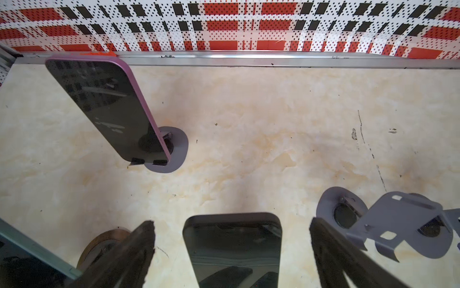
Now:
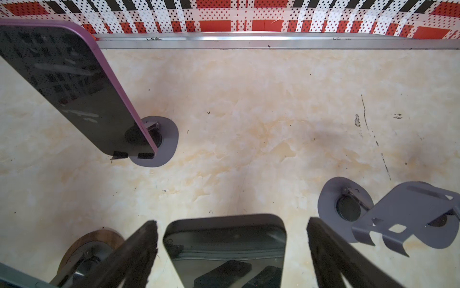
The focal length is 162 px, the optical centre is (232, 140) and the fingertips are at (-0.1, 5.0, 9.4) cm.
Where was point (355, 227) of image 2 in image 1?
[349, 233]
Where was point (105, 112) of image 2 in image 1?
[127, 123]
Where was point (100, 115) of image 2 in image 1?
[126, 127]
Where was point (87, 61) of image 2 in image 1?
[124, 85]
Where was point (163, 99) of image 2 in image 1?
[175, 111]
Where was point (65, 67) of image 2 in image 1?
[105, 89]
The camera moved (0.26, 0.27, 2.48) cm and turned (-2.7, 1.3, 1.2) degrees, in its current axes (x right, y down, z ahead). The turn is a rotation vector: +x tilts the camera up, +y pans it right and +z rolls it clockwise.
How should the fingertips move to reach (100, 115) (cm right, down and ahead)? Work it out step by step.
Match in image 1: (126, 127)
Lens distortion: small
Corrected for the turn = (126, 127) rotated by (2.7, -1.3, -1.2) degrees = (120, 121)
Disparity in x = 120 - 100 = 20 px
Pixels from centre = 120 - 232 = -112 px
Depth = (focal length * move right - pixels from centre * move ahead) / disparity = (162 * 0.26 - (-112) * 2.48) / 20 = (42.12 - (-277.76)) / 20 = 319.88 / 20 = 16.0 cm
Right of the camera: about -13.2 cm
Down from the camera: about -2.3 cm
Offset = (right, down, depth) - fingertips = (-13.2, -2.3, 16.0) - (-0.1, 5.0, 9.4) = (-13.1, -7.3, 6.6) cm
Between the fingers? no
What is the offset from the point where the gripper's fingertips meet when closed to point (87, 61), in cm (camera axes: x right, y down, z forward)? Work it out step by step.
Match in image 1: (124, 85)
Lens distortion: small
Corrected for the turn = (124, 85) rotated by (2.7, -1.3, -1.2) degrees = (115, 78)
Disparity in x = 115 - 87 = 28 px
Pixels from centre = 115 - 232 = -117 px
Depth = (focal length * move right - pixels from centre * move ahead) / disparity = (162 * 0.26 - (-117) * 2.48) / 28 = (42.12 - (-290.16)) / 28 = 332.28 / 28 = 11.9 cm
Right of the camera: about -10.7 cm
Down from the camera: about -5.4 cm
Offset = (right, down, depth) - fingertips = (-10.7, -5.4, 11.9) - (-0.1, 5.0, 9.4) = (-10.6, -10.4, 2.5) cm
Between the fingers? no
